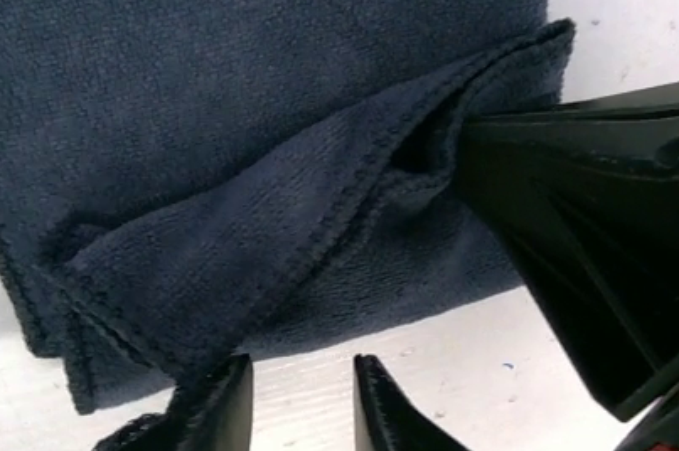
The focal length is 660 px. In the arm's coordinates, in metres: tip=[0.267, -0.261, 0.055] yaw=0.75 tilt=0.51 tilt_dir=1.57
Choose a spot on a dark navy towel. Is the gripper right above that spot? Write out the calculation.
Dark navy towel: pixel (204, 64)
Where the gripper would land: (279, 317)
Gap right in the image ≈ -0.010 m
Gap up in the image ≈ 0.060 m
Image right, in the arm's axes = (cos(yaw), sin(yaw)) = (cos(0.75), sin(0.75)) = (0.732, 0.682)
Image up, in the arm's axes = (-sin(yaw), cos(yaw)) = (-0.682, 0.732)
Move = gap right × image right + gap up × image up = -0.010 × (0.732, 0.682) + 0.060 × (-0.682, 0.732) = (-0.048, 0.037) m
New position = tip + move = (0.267, -0.261) + (-0.048, 0.037) = (0.219, -0.224) m
Distance to move = √((-0.048)² + 0.037²) = 0.061 m
Lined up (within 0.02 m)? 0.061 ≥ 0.02, so no
